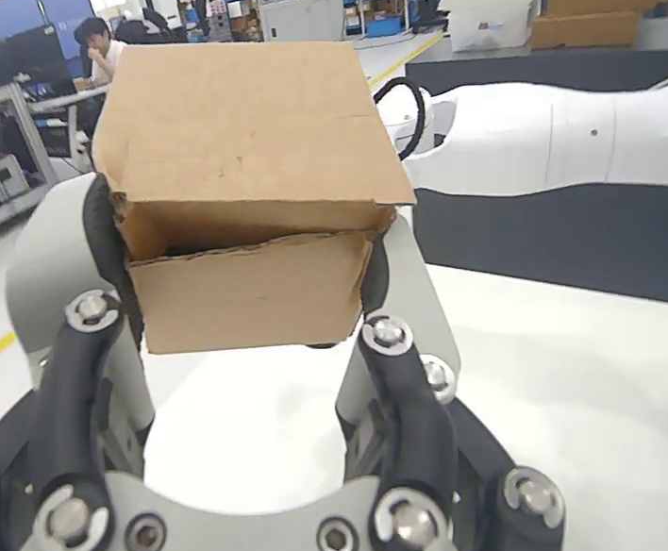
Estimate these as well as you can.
### Estimate how far from the lens the carton at pixel (x=242, y=224) is.
The carton at pixel (x=242, y=224) has a depth from the camera of 0.110 meters.

